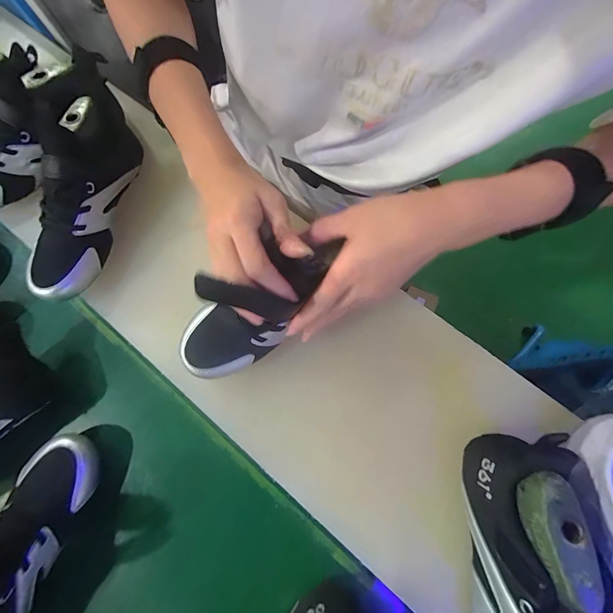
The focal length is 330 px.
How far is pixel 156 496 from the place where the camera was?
1.193 feet

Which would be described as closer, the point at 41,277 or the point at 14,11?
the point at 41,277

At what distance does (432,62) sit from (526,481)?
1.006 feet

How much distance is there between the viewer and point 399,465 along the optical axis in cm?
35.2

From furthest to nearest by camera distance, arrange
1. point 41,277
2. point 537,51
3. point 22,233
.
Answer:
point 22,233
point 41,277
point 537,51

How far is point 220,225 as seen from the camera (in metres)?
0.24

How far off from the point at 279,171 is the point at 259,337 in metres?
0.24

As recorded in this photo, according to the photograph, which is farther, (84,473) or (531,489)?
(84,473)

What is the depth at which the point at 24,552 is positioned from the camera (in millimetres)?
294

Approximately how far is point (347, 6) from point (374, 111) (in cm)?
8.6

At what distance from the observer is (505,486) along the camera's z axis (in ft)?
0.90

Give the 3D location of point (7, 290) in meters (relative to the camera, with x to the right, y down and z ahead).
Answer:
(-0.390, -0.022, 0.406)

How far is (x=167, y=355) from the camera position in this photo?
1.110 feet

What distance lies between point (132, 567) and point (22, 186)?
1.465 feet

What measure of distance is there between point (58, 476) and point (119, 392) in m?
0.09

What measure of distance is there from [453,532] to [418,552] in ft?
0.12

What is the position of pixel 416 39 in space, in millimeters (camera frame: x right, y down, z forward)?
(68, -167, 201)

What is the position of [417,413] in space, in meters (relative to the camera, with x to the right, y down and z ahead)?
(0.119, 0.115, 0.371)

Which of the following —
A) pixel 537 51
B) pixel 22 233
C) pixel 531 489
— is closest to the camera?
pixel 537 51

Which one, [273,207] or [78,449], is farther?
[78,449]

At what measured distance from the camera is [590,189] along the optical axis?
0.802 ft

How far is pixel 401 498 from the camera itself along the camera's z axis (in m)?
0.34

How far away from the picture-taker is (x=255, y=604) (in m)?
0.34
